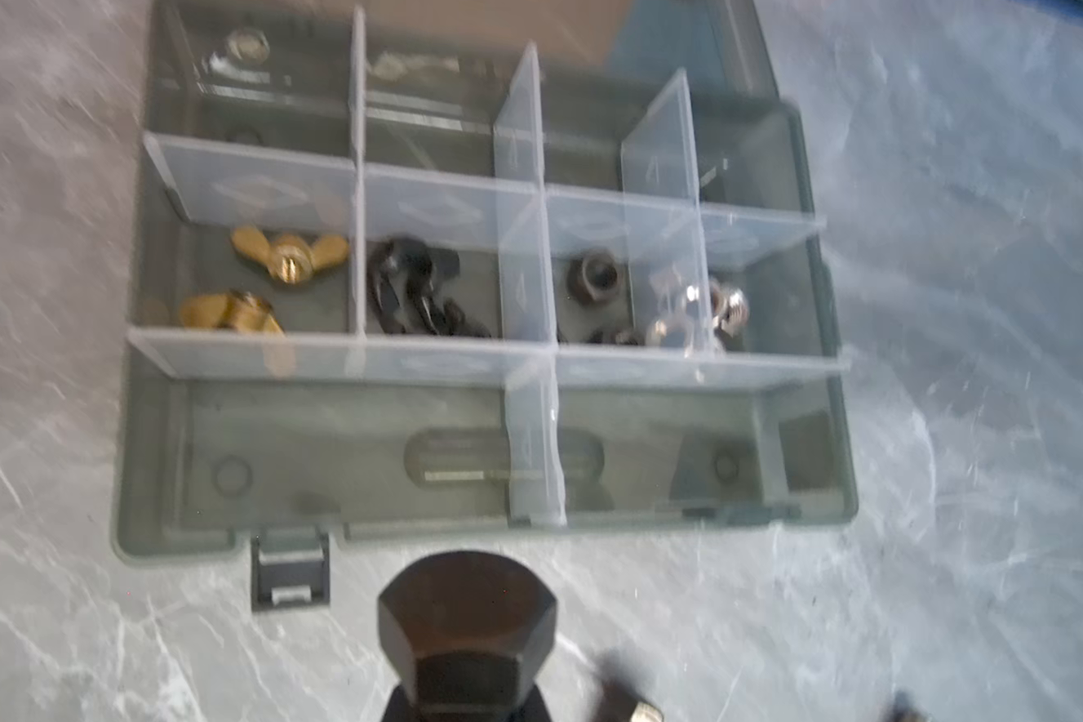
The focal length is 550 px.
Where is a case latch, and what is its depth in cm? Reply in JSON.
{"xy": [291, 562], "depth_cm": 19.4}
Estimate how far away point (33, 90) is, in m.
0.233
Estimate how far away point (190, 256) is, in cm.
23.4
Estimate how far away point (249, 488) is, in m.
0.226
